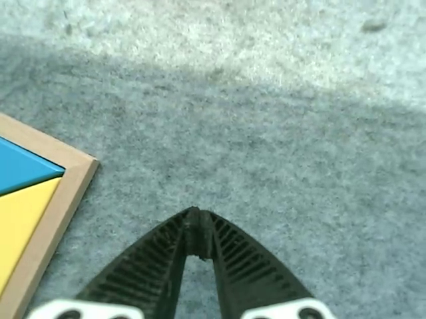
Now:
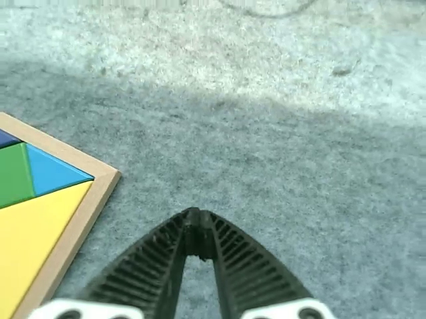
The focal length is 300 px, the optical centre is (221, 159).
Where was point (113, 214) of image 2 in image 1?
[92, 209]
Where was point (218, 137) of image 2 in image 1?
[216, 114]
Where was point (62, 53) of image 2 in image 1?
[15, 6]
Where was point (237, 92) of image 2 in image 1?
[239, 55]
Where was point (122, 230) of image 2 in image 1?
[104, 227]
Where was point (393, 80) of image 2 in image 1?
out of view
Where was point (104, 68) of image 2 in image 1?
[69, 26]
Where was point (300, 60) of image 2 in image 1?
[321, 11]
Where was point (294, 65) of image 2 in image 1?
[313, 18]
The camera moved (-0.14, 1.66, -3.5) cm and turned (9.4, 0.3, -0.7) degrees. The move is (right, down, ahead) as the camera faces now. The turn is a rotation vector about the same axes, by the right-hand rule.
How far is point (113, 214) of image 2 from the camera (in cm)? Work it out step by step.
In image 1: (92, 209)
Lens distortion: small
Corrected for the turn = (92, 209) rotated by (-9.4, -0.3, 0.7) degrees = (84, 260)
Disparity in y = 260 - 214 = 46 px
Pixels from centre = 260 - 159 = 101 px
Depth = (focal length · move down - pixels from centre · move ahead) / disparity = (300 · 1.66 - 101 · (-3.5)) / 46 = (498 - (-353.5)) / 46 = 851.5 / 46 = 18.5 cm
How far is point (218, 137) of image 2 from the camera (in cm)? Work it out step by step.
In image 1: (216, 114)
Lens distortion: small
Corrected for the turn = (216, 114) rotated by (-9.4, -0.3, 0.7) degrees = (215, 163)
Disparity in y = 163 - 137 = 26 px
Pixels from centre = 163 - 159 = 4 px
Depth = (focal length · move down - pixels from centre · move ahead) / disparity = (300 · 1.66 - 4 · (-3.5)) / 26 = (498 - (-14)) / 26 = 512 / 26 = 19.7 cm
